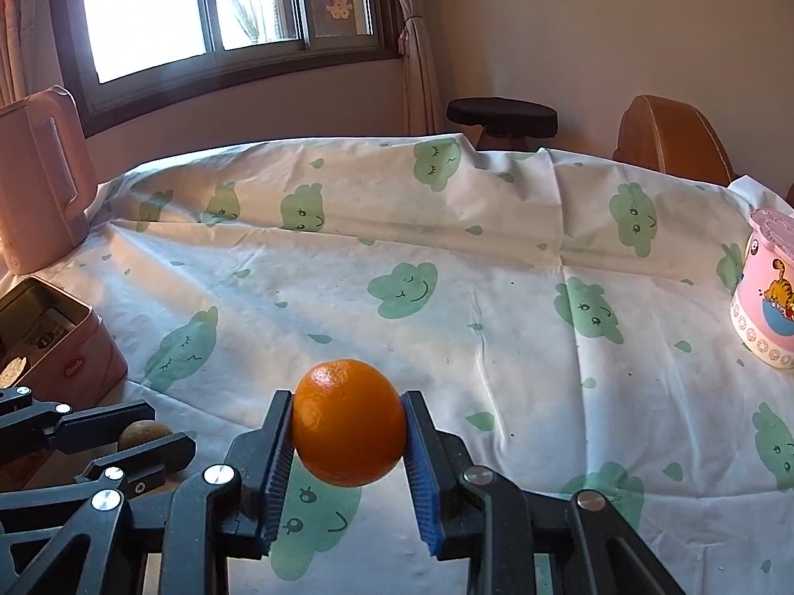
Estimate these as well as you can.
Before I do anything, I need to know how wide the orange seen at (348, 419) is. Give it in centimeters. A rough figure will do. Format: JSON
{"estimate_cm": 3}

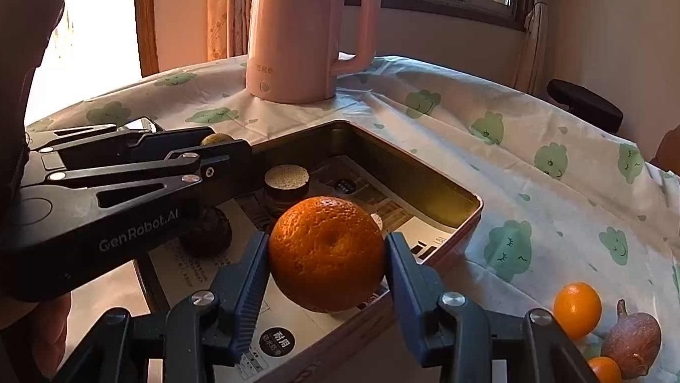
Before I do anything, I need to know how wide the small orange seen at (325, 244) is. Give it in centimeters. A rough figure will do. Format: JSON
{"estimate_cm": 4}

